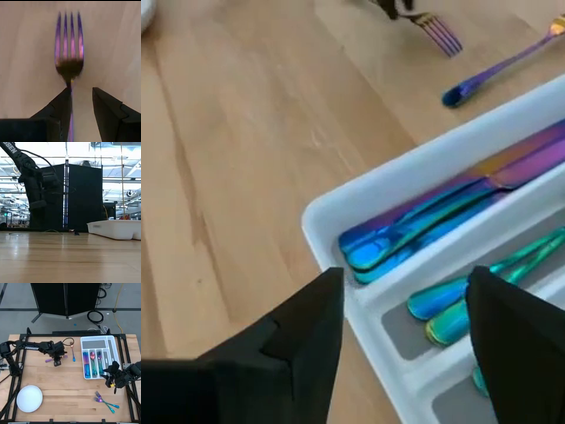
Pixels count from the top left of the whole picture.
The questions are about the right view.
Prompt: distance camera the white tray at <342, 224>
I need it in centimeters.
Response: 26.5 centimeters

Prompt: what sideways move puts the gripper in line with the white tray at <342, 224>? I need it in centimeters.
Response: Left 3.0 centimeters

